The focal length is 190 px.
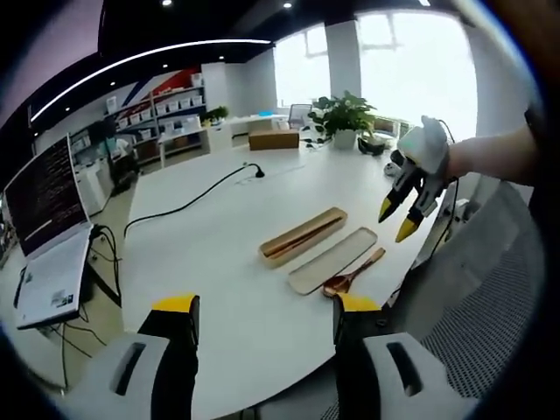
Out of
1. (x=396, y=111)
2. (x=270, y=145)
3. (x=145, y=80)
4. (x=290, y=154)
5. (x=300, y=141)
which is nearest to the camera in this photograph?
(x=290, y=154)

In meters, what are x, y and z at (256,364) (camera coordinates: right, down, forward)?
(-0.028, 0.211, 0.194)

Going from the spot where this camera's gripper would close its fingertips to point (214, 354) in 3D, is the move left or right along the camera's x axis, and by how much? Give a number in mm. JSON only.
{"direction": "left", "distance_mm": 89}

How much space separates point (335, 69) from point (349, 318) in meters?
2.688

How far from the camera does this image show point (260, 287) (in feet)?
1.014

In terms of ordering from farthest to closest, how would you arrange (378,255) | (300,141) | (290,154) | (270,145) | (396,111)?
(396,111)
(300,141)
(270,145)
(290,154)
(378,255)

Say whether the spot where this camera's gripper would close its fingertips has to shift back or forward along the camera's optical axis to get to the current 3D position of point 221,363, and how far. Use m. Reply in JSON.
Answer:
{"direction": "forward", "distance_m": 0.069}

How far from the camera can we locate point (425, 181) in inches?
9.00

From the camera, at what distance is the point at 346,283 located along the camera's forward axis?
0.954 feet

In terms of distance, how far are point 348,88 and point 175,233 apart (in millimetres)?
2399

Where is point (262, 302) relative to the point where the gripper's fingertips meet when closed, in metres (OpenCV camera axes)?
(-0.021, 0.098, 0.159)

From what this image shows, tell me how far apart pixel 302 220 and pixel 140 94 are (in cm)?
608.9

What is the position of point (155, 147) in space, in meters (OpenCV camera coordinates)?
(-3.489, -1.876, 4.264)

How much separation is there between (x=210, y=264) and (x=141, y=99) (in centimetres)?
600.5

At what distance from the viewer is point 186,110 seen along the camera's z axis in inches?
170.89

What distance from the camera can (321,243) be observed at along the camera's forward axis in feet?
1.256

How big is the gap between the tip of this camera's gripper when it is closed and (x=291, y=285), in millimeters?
200

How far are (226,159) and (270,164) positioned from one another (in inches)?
11.01

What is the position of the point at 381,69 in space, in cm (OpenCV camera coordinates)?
(121.6, -167.1, 141.5)

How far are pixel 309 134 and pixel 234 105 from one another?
460.9 centimetres

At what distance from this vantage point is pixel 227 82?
4.347 meters

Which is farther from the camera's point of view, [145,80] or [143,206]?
[145,80]

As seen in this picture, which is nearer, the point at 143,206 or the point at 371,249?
the point at 371,249

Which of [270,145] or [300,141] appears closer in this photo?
[270,145]

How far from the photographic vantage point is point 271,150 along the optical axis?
1.010 m

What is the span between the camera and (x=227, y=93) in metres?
4.516

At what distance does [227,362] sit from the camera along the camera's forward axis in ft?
0.640
